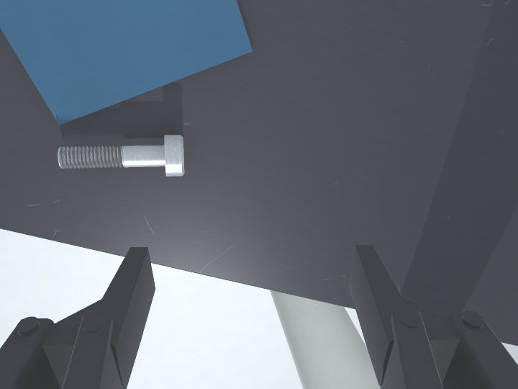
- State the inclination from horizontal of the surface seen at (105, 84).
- ~0°
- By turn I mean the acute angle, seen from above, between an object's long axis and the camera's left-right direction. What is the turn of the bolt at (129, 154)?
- ~3°
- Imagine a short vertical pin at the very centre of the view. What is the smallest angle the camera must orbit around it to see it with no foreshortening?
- ~61°
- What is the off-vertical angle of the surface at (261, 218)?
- ~90°
